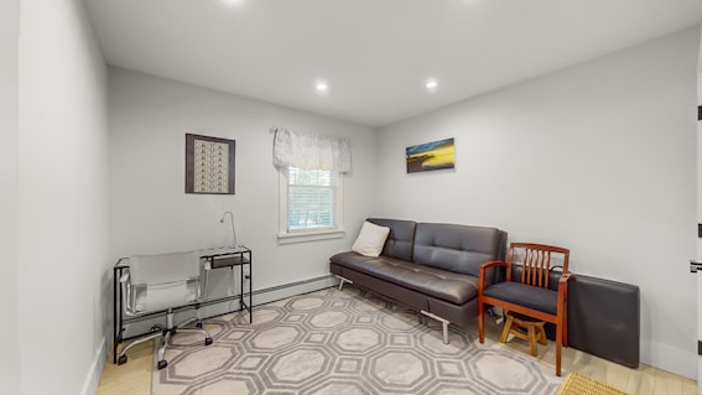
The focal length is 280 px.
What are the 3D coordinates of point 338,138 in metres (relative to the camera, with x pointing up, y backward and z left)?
(0.88, -4.20, 0.17)

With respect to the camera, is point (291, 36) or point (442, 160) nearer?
point (291, 36)

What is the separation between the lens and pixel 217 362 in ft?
7.54

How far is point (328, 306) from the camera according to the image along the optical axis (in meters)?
3.39

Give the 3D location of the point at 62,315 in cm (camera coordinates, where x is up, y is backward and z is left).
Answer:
(-56, -141, 137)

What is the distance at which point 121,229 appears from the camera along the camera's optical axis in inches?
108

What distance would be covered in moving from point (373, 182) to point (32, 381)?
3975 millimetres

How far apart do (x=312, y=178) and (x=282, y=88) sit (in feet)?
4.25

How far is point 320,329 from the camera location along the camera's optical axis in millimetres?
2803

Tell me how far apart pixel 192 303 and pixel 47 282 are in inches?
68.3

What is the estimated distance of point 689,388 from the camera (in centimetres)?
184

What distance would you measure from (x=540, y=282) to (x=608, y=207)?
2.78 feet

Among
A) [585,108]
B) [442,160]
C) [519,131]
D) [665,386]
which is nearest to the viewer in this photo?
[665,386]

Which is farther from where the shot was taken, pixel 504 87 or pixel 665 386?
pixel 504 87

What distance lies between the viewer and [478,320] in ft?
8.72

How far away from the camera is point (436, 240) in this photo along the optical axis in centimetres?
345

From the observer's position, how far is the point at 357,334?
8.80ft

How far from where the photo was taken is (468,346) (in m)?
2.45

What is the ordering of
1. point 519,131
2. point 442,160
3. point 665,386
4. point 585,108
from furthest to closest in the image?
point 442,160 > point 519,131 > point 585,108 > point 665,386

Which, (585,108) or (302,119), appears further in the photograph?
(302,119)

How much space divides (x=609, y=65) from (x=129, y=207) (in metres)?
4.44

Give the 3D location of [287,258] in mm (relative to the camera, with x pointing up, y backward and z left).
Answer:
(-783, -3717, 806)

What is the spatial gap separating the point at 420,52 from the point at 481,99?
128cm
